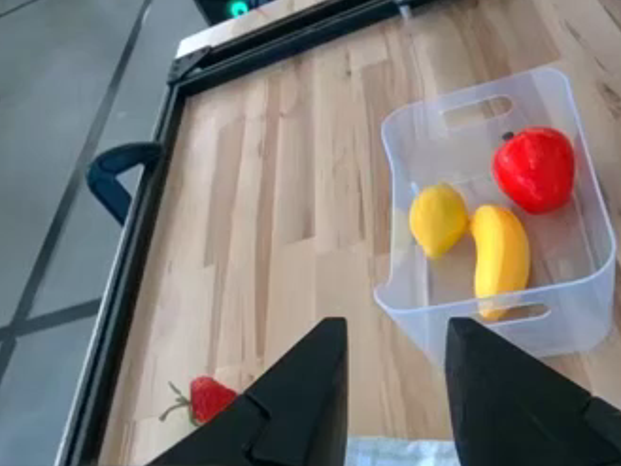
In the depth comparison of the surface at (293,310) and the red fruit located at (533,168), the closer one is the red fruit located at (533,168).
The surface at (557,165) has a depth from the camera of 422 mm.
The depth of the surface at (23,76) exceeds that of the surface at (601,74) by 3814 mm.
